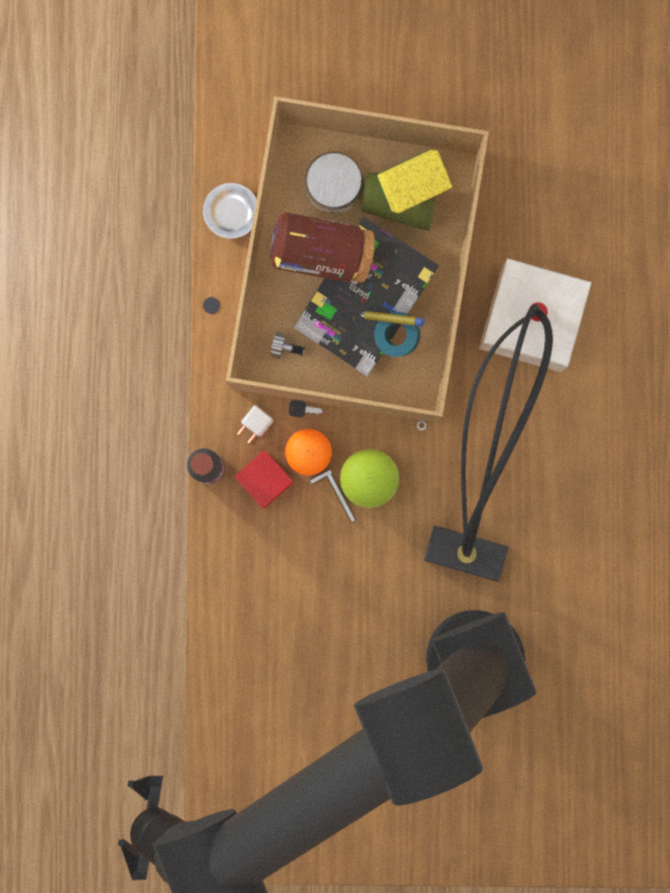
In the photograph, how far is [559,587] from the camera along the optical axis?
231.9cm

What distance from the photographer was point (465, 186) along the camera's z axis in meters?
2.35

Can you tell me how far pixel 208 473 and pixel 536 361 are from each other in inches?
19.32

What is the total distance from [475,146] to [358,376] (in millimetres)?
367

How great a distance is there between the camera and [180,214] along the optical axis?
296.0cm

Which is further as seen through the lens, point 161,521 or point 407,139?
point 161,521

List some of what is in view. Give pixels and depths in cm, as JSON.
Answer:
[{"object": "can", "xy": [333, 182], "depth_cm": 231.4}, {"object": "bolt", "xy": [284, 346], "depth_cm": 230.8}]

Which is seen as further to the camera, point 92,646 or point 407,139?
point 92,646

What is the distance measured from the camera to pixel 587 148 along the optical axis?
2356mm

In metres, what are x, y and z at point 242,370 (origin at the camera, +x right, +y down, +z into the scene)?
(-0.134, -0.110, 2.333)

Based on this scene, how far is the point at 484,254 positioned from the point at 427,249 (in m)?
0.08

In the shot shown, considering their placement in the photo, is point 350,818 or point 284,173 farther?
point 284,173

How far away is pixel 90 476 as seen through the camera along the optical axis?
293.2 centimetres

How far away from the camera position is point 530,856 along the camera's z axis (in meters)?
2.30

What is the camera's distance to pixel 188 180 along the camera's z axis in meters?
2.96

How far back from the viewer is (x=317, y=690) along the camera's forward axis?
7.578 feet

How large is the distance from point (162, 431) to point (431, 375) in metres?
0.76

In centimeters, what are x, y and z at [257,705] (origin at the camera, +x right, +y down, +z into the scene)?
(-11.0, 36.8, 230.8)
